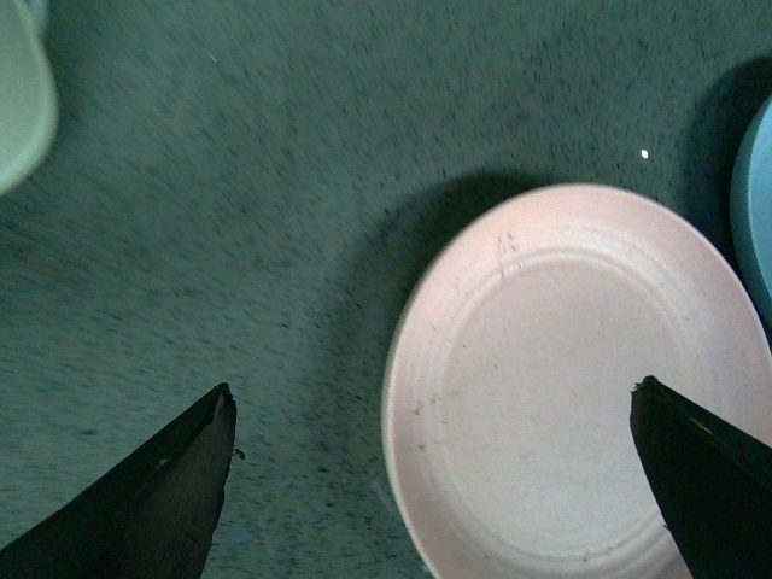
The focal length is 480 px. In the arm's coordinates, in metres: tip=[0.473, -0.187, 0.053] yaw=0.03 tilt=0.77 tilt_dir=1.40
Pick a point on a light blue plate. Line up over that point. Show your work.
Light blue plate: pixel (752, 177)
Spot straight below the gripper: (341, 403)
Error right in the picture: about 0.239 m
Error up in the picture: about 0.138 m
Picture right, in the arm's axes = (cos(yaw), sin(yaw)) = (cos(0.03), sin(0.03)) = (1.000, 0.030)
Picture up, in the arm's axes = (-sin(yaw), cos(yaw)) = (-0.030, 1.000)
Move = error right * picture right + error up * picture up = 0.239 * (1.000, 0.030) + 0.138 * (-0.030, 1.000) = (0.235, 0.145) m
New position = tip + move = (0.473, -0.187) + (0.235, 0.145) = (0.708, -0.042) m
Distance to move = sqrt(0.235^2 + 0.145^2) = 0.276 m
Lined up before the move (within 0.02 m)? 0.276 >= 0.02, so no
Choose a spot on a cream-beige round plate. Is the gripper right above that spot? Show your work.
Cream-beige round plate: pixel (580, 290)
Spot straight below the gripper: (341, 403)
Error right in the picture: about 0.128 m
Error up in the picture: about 0.063 m
Picture right, in the arm's axes = (cos(yaw), sin(yaw)) = (cos(0.03), sin(0.03)) = (1.000, 0.030)
Picture up, in the arm's axes = (-sin(yaw), cos(yaw)) = (-0.030, 1.000)
Move = error right * picture right + error up * picture up = 0.128 * (1.000, 0.030) + 0.063 * (-0.030, 1.000) = (0.126, 0.067) m
New position = tip + move = (0.473, -0.187) + (0.126, 0.067) = (0.599, -0.120) m
Distance to move = sqrt(0.126^2 + 0.067^2) = 0.143 m
Lined up (within 0.02 m)? 0.143 >= 0.02, so no
